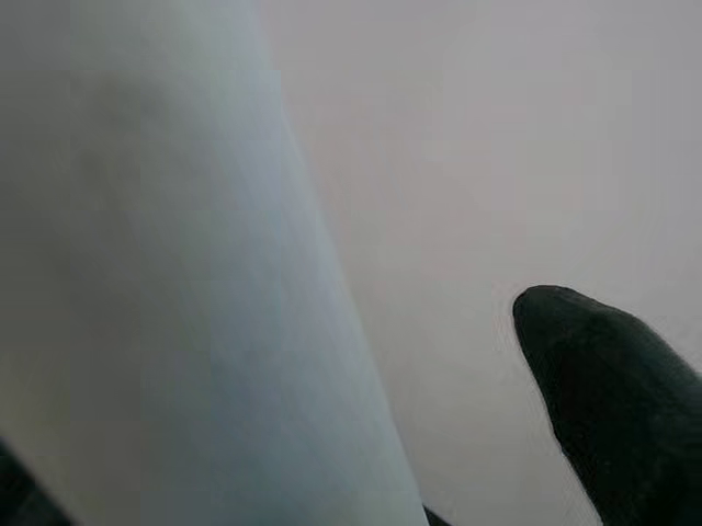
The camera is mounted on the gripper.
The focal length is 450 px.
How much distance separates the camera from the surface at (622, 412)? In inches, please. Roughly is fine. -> Approximately 3 in
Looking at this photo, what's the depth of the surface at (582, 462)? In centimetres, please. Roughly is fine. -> Approximately 7 cm
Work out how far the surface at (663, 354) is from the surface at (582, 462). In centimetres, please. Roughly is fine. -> Approximately 2 cm
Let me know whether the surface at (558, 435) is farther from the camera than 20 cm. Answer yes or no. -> No
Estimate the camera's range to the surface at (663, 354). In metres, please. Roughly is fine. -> Approximately 0.07 m
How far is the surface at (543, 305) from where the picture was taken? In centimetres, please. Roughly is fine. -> Approximately 9 cm
